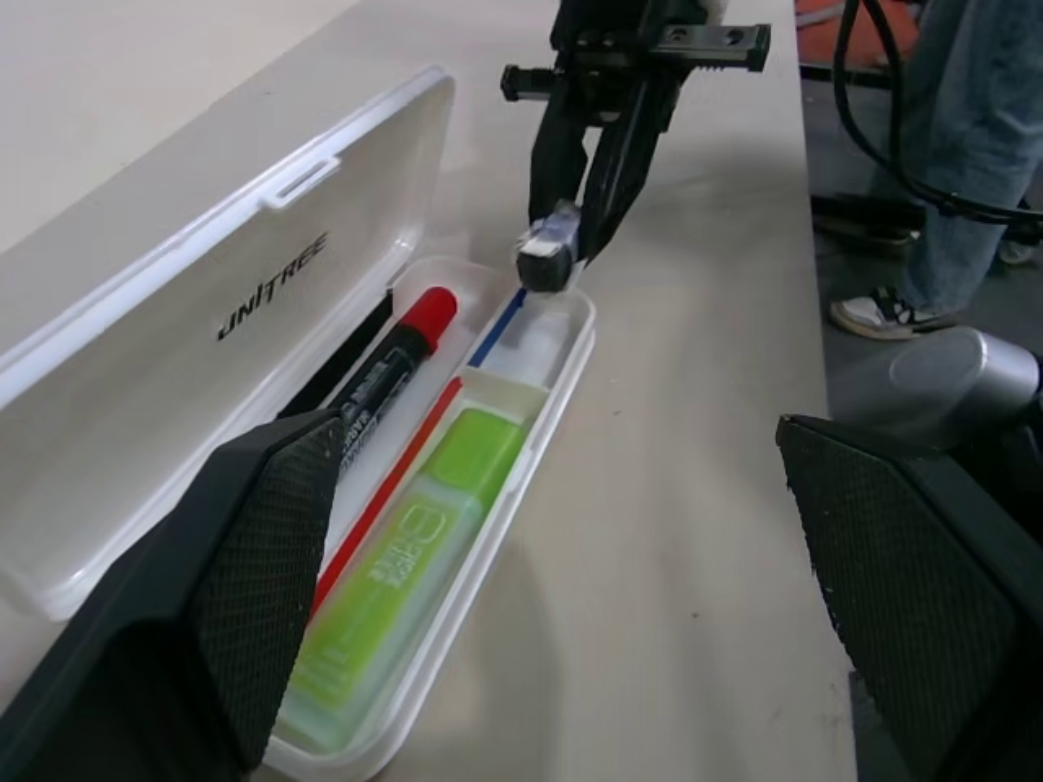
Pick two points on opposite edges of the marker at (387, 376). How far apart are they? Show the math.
True size ≈ 1.6 cm
Edges: (365, 360), (402, 387)
Size in the image = √((402 - 365)² + (387 - 360)²) = 46 px
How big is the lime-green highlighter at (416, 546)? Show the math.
True size ≈ 11.4 cm
Edges: (298, 731), (500, 418)
Size in the image = √((500 - 298)² + (731 - 418)²) = 373 px
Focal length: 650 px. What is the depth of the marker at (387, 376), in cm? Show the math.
Distance = focal length · true size / size in the image = 650 · 1.6 / 46 = 22.6 cm
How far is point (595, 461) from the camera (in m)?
0.227
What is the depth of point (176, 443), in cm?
17.3
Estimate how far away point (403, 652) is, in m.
0.174
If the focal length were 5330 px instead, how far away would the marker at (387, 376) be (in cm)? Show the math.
Distance = focal length · true size / size in the image = 5330 · 1.6 / 46 = 185.4 cm
